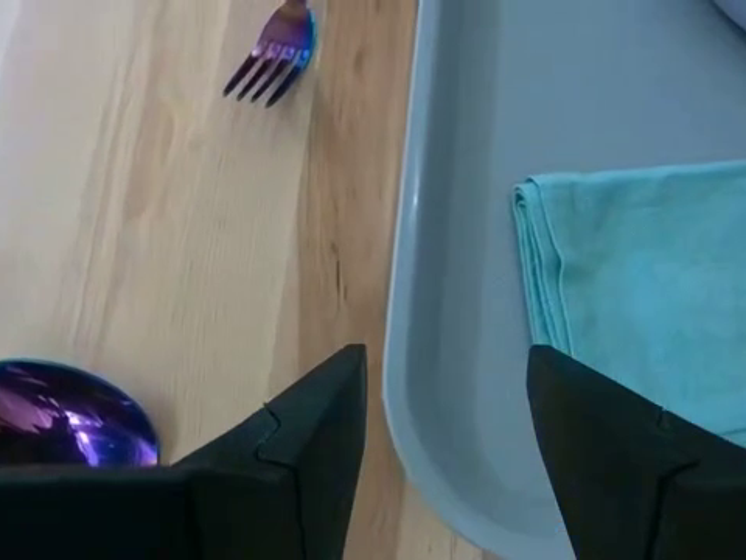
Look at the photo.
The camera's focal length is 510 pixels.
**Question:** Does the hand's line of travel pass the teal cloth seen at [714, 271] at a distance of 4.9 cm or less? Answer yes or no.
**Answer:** no

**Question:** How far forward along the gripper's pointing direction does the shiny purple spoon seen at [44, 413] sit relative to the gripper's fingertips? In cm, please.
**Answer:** 4.2 cm

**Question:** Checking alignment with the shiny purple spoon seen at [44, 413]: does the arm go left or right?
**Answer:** left

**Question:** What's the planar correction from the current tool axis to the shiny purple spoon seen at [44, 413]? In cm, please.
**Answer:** left: 13.0 cm and down: 4.0 cm

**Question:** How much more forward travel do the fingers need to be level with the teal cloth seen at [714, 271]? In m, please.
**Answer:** 0.107 m

